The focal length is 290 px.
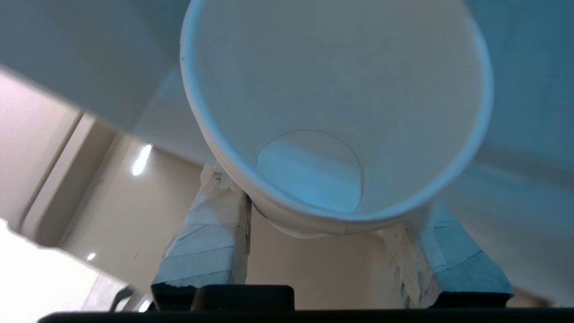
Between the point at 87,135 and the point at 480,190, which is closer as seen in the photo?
the point at 480,190

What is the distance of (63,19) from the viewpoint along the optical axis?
0.155 metres

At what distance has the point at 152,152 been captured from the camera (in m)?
0.275

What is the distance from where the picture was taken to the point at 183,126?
219 millimetres

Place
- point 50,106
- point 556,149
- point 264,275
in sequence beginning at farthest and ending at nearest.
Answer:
point 50,106
point 264,275
point 556,149

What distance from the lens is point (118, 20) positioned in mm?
181

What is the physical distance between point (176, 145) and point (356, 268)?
0.542 ft

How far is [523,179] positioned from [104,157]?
339mm

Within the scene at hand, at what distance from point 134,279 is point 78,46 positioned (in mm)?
185

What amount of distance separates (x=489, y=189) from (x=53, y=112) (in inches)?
15.65

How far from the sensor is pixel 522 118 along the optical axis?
0.593ft

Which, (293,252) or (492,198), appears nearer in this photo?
(492,198)

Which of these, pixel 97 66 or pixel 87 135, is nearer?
pixel 97 66

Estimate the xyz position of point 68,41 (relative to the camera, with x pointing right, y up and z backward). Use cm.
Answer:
(-12.5, 6.8, -16.2)

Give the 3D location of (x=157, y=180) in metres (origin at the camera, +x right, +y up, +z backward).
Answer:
(-0.121, -0.016, -0.267)

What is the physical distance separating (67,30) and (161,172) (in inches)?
5.37

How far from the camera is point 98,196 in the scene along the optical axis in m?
0.271

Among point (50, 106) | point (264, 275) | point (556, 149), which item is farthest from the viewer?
point (50, 106)

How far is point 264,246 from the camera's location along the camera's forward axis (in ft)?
0.774

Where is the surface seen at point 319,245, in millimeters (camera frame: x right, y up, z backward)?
(24, -65, -230)

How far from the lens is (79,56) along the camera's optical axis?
17.0 cm

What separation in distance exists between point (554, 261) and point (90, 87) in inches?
11.59

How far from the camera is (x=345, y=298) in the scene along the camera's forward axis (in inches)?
8.56
